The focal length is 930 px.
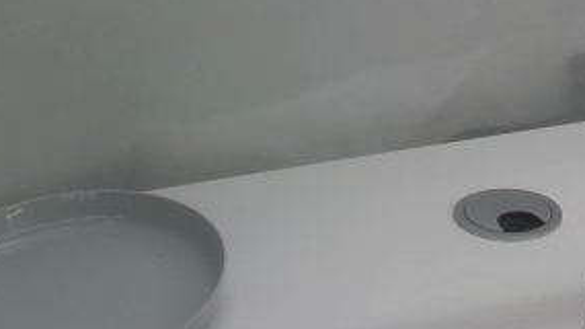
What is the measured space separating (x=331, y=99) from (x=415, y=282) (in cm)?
18.6

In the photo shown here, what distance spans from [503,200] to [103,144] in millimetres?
253

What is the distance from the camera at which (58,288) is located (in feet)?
1.658

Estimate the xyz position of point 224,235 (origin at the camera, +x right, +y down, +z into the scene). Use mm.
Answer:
(-40, 41, 547)

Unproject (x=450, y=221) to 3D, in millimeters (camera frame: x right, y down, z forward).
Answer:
(89, 31, 552)

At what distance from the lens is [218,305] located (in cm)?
48.2

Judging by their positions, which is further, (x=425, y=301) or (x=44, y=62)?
(x=44, y=62)

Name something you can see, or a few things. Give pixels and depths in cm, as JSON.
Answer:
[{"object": "grey bowl", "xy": [50, 297], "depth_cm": 49.7}]

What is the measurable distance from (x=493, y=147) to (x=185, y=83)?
20.9 cm

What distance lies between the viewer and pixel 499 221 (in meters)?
0.547

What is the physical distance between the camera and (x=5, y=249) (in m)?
0.547

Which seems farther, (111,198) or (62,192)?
(62,192)

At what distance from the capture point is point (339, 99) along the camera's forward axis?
0.645m

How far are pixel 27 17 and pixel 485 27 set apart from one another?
310 millimetres

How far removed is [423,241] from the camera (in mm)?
531

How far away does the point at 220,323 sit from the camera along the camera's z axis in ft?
1.531

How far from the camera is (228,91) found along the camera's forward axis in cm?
61.9

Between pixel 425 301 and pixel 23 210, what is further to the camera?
pixel 23 210
